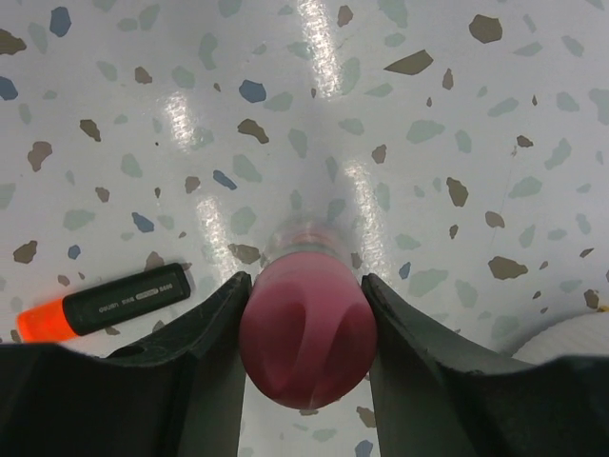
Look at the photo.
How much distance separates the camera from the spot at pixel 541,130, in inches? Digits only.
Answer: 8.5
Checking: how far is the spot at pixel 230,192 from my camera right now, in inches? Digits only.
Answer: 8.9
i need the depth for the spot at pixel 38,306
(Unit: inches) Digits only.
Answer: 9.5
